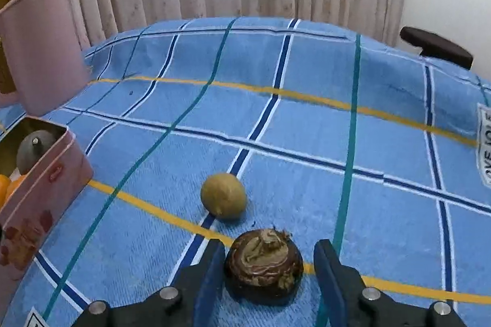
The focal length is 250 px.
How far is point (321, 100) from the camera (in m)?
0.22
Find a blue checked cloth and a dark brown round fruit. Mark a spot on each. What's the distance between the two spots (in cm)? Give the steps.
Blue checked cloth: at (275, 121), depth ≈ 20.9 cm
Dark brown round fruit: at (263, 265), depth ≈ 10.8 cm
Offset across the image ≈ 9.0 cm
Depth offset = 20.9 − 10.8 = 10.1 cm
Straight-line distance = √(offset across the image² + depth offset²) = √(9.0² + 10.1²) = 13.5 cm
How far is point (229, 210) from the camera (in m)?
0.14
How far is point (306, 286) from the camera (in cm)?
12.0
